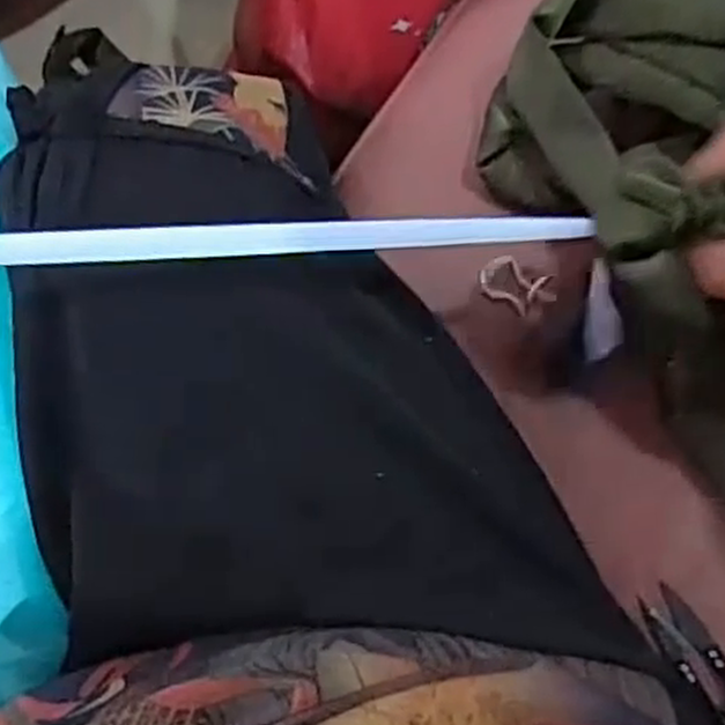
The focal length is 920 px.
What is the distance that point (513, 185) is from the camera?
1.379 feet

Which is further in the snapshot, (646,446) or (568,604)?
(646,446)

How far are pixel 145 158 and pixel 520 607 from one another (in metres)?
0.211

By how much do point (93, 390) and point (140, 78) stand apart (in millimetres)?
117

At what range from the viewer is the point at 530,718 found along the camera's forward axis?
23.9 cm

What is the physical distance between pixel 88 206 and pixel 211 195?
0.044 metres

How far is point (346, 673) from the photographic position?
26.9 centimetres

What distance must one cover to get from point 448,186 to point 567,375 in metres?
0.102

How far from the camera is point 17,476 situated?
1.165 feet

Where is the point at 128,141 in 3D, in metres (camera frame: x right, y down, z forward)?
(-0.083, -0.078, 0.328)

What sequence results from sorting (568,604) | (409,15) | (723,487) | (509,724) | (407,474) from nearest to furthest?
(509,724), (407,474), (568,604), (723,487), (409,15)

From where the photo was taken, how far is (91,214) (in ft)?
1.047

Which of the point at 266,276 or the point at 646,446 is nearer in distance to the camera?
the point at 266,276

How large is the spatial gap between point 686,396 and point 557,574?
107 mm

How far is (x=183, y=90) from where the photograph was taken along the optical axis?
0.349 metres

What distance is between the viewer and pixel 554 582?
362 mm

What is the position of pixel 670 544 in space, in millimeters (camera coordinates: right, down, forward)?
(141, 84, 434)

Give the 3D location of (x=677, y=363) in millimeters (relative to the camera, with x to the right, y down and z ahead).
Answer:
(135, 1, 414)

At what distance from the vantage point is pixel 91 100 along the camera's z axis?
329 millimetres

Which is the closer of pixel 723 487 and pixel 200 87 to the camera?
pixel 200 87

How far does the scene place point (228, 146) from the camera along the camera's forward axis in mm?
340

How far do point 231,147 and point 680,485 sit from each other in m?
0.251

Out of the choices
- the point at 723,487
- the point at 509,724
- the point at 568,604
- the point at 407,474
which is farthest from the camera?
the point at 723,487
